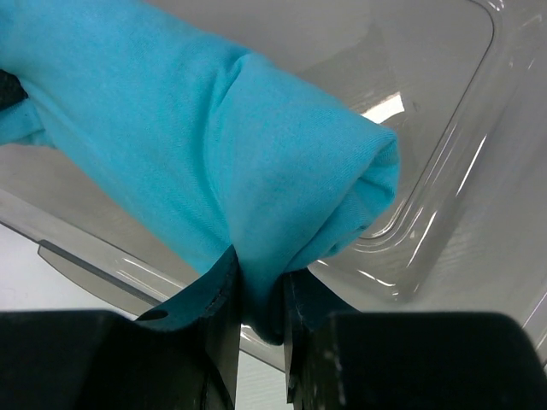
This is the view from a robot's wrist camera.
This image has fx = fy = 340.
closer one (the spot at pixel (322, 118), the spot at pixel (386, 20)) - the spot at pixel (322, 118)
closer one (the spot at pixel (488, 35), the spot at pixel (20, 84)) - the spot at pixel (20, 84)
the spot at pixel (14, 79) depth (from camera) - 16.9 cm
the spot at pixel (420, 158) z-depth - 23.6 cm
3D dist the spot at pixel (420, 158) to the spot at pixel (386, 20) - 9.7 cm
